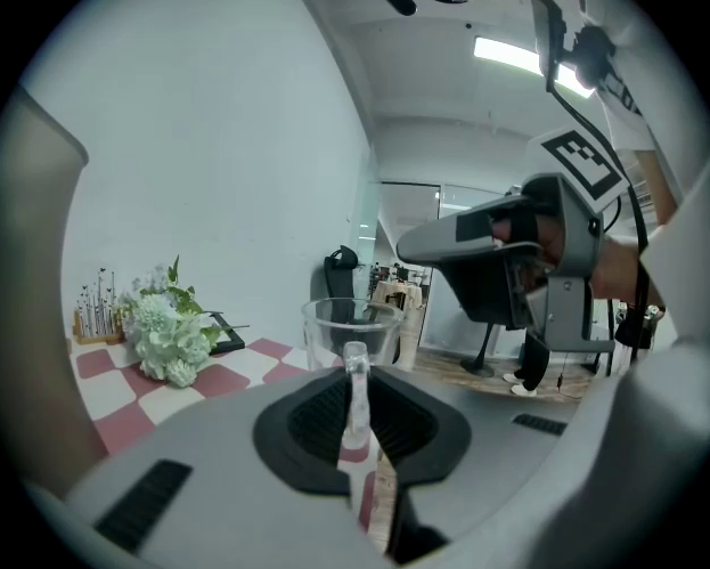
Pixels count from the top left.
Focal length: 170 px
Work out how far point x=407, y=193 is from the camera's viewpoint. In inches, please. Digits only.

90.5

Does point x=301, y=285 appear deeper in the image than point x=277, y=363?

yes

What's the straight distance from point x=277, y=363 over to point x=358, y=165 (inches)? Digits only.

72.7

